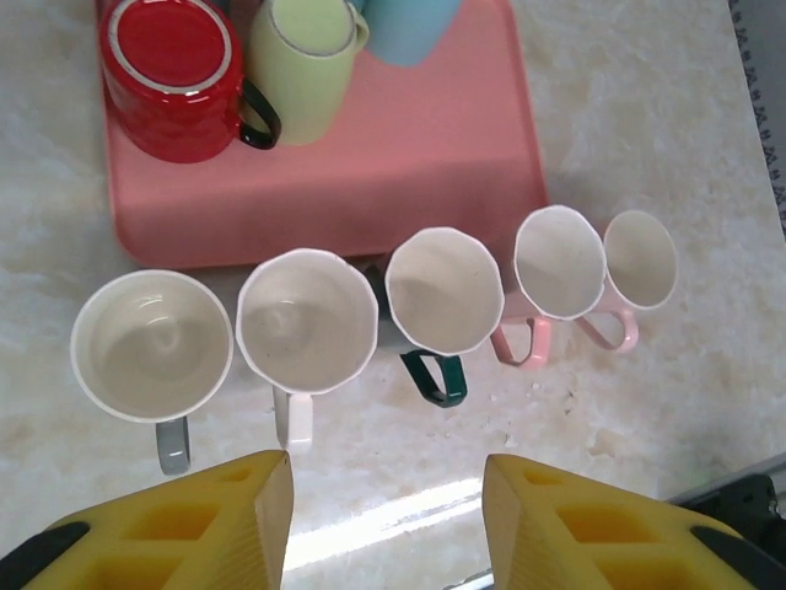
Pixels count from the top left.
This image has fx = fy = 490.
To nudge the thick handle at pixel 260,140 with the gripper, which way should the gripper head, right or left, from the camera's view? left
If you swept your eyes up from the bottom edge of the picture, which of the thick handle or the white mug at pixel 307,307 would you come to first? the white mug
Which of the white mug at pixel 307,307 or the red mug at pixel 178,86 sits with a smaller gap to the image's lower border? the white mug
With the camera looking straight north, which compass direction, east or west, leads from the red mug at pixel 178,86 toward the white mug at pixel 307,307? east
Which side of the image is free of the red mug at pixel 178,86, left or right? right
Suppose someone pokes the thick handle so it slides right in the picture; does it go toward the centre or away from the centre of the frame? toward the centre
